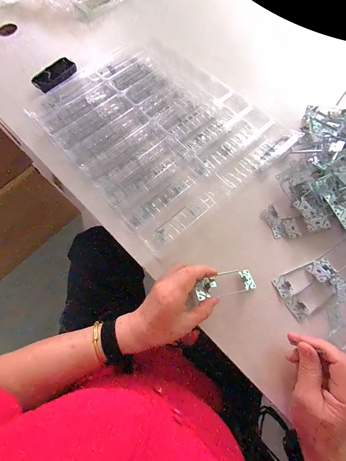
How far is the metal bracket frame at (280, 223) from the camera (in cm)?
40.2
